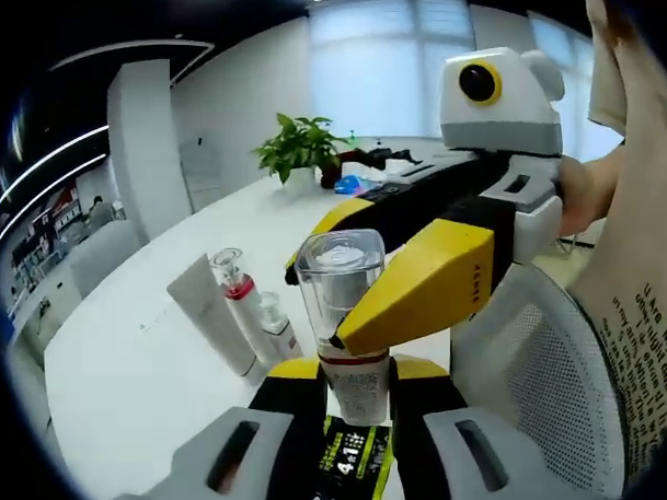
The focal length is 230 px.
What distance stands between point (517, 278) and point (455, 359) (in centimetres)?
14.1

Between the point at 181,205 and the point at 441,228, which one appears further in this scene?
the point at 181,205

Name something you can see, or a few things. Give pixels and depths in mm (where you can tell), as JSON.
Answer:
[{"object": "small white bottle", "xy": [275, 327], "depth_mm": 244}, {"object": "green plant", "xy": [300, 148], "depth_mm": 859}, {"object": "white tube", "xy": [213, 317], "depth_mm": 211}, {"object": "red band", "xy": [239, 295]}, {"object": "white table", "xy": [119, 372]}]

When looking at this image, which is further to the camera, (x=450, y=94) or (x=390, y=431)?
(x=390, y=431)

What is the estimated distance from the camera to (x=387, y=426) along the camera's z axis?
0.199 metres

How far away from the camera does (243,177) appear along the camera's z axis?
8.548ft

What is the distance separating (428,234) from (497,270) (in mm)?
28

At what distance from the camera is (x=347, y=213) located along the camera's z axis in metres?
0.102

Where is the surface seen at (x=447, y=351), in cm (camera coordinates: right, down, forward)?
(15.8, 14.3, 27.3)

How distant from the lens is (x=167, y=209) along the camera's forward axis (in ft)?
7.328

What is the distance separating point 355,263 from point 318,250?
0.047 feet

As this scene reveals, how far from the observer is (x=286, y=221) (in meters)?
0.762

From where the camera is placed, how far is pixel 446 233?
2.39 inches

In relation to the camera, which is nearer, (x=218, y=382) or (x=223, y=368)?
(x=218, y=382)

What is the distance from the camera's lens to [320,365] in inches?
3.63

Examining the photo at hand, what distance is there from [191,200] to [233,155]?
1153 mm

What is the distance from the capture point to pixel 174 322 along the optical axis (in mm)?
383

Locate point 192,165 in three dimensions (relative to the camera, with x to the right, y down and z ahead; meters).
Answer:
(-2.028, -1.206, 2.694)
